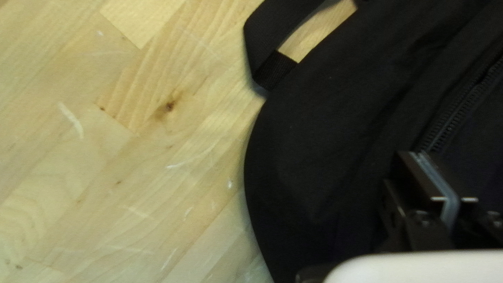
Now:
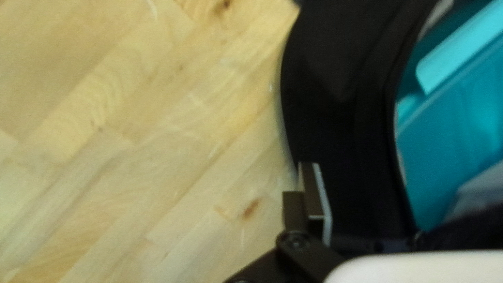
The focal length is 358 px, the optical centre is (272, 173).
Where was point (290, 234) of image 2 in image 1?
on the gripper
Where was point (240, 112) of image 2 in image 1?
[195, 216]
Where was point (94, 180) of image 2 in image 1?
out of view
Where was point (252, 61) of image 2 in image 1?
[206, 160]
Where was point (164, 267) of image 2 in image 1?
out of view
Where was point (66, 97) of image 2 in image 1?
out of view
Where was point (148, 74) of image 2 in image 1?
[76, 196]
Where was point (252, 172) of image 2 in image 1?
[215, 274]
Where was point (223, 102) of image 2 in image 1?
[173, 209]
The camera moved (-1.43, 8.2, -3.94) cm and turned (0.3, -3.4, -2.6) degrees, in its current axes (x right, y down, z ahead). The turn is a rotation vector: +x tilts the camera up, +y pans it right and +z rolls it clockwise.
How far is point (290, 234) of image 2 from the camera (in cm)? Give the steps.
In image 1: it moves with the camera, so can't triangulate
Depth ≈ 11.9 cm
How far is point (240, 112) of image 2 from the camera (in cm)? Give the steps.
In image 1: (195, 216)
Lens distortion: small
Corrected for the turn = (195, 216) rotated by (-0.3, 3.4, 2.6) degrees = (215, 214)
Shift in y = 214 - 112 = 102 px
Pixels from centre = 214 - 173 = 41 px
Depth = (focal length * move down - pixels from centre * move ahead) / shift = (358 * 8.2 - 41 * (-3.94)) / 102 = (2935.6 - (-161.54)) / 102 = 3097.14 / 102 = 30.4 cm
